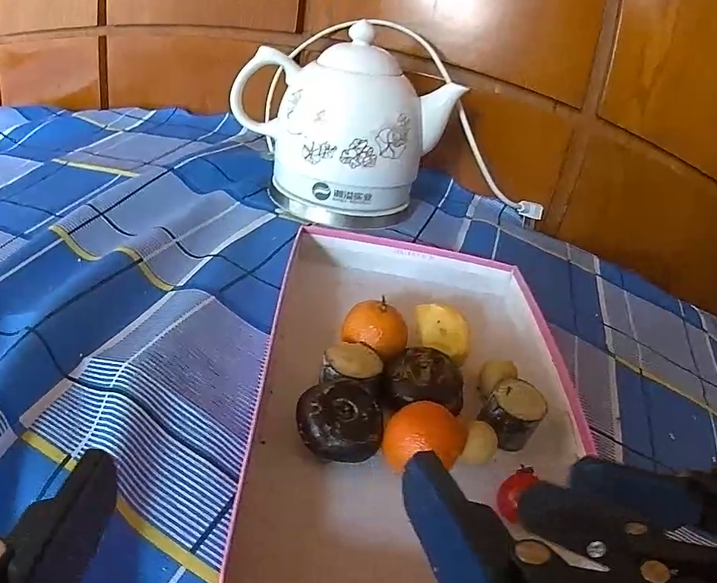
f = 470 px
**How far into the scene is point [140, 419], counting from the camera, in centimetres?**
20.5 cm from the camera.

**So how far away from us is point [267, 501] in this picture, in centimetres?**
The depth is 20.0 cm.

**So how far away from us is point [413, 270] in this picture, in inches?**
Close to 15.3 in.

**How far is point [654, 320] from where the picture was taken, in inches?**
18.2 in from the camera.

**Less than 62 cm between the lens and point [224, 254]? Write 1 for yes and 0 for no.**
1

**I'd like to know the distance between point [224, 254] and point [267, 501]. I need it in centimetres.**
Estimated: 21.8 cm.

